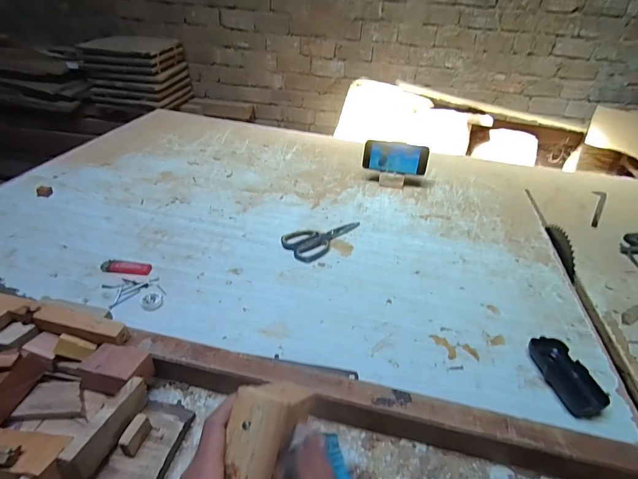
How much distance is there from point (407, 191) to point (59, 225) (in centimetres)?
78.3

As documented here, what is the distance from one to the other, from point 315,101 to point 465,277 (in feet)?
5.36

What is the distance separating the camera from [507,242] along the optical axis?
790mm

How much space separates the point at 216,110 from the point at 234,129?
3.098ft

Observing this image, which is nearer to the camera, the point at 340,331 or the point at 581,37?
the point at 340,331

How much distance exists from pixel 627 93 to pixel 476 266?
6.533ft

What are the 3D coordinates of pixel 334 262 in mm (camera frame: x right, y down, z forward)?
(28, 44, 690)

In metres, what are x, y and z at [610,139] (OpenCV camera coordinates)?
(1.294, -0.446, 1.617)

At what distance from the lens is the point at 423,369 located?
1.675 ft

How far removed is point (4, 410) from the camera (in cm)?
38.7

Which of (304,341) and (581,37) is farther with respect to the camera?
(581,37)

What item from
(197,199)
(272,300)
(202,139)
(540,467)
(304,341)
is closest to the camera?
(540,467)

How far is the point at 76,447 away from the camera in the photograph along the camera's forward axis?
329 mm

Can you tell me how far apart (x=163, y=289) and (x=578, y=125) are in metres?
2.17

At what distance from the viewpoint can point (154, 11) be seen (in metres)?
1.94

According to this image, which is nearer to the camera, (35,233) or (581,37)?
(35,233)

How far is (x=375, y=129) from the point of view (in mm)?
1866

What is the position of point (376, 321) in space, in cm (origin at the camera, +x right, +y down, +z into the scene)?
(9.2, 13.1, 58.0)

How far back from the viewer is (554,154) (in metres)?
1.91

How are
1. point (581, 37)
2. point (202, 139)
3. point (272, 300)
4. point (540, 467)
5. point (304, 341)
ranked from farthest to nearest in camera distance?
1. point (581, 37)
2. point (202, 139)
3. point (272, 300)
4. point (304, 341)
5. point (540, 467)

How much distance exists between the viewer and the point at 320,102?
6.721 ft

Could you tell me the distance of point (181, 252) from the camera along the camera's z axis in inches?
26.72

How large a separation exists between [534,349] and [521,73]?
1.83 m
